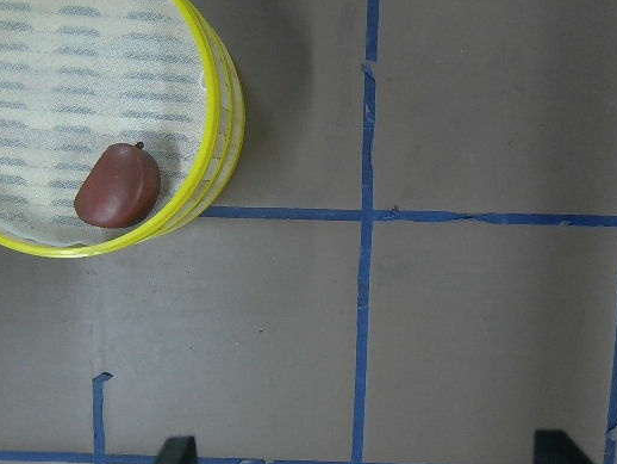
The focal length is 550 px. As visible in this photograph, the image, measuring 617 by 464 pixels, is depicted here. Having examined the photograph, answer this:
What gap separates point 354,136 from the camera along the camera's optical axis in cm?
49.3

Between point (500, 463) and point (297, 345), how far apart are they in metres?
0.223

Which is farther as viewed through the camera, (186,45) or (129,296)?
(129,296)

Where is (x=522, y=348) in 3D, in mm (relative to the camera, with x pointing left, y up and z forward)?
(-197, -107, 503)

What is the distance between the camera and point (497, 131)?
48.7cm

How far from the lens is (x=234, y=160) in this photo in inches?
18.99

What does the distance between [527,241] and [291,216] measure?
8.40 inches

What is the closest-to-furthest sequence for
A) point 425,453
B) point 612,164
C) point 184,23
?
1. point 184,23
2. point 612,164
3. point 425,453

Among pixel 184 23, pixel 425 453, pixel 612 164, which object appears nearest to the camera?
pixel 184 23

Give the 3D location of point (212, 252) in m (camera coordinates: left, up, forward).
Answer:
(0.087, -0.019, 0.507)

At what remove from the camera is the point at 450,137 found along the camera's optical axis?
48.9cm

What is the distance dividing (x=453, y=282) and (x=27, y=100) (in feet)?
1.235

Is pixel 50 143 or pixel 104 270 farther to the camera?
pixel 104 270

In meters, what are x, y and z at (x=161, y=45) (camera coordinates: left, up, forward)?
(0.106, 0.134, 0.406)

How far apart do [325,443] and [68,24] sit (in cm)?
41.3

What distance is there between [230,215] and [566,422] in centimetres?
36.6

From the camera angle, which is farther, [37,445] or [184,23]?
[37,445]

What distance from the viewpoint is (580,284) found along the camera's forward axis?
0.495m

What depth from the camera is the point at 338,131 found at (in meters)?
0.493

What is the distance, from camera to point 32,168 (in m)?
0.419

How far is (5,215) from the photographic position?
0.420 meters

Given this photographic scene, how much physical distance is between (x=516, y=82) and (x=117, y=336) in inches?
16.80

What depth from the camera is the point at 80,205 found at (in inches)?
15.70
